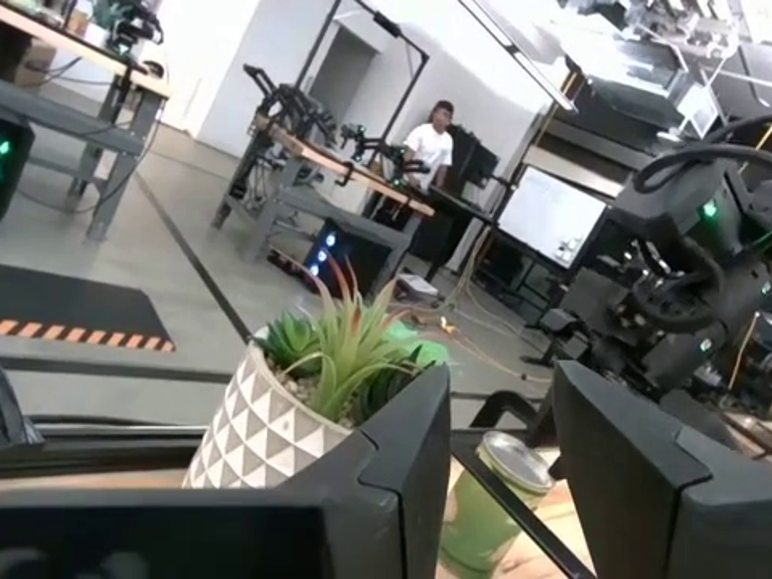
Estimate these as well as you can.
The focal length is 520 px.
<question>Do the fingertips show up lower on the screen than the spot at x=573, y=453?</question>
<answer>no</answer>
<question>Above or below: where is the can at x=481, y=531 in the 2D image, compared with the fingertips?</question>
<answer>below</answer>
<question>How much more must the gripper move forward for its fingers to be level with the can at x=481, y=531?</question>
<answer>0.223 metres</answer>
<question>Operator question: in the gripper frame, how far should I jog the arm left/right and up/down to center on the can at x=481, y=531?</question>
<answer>0.012 metres right / 0.258 metres down</answer>
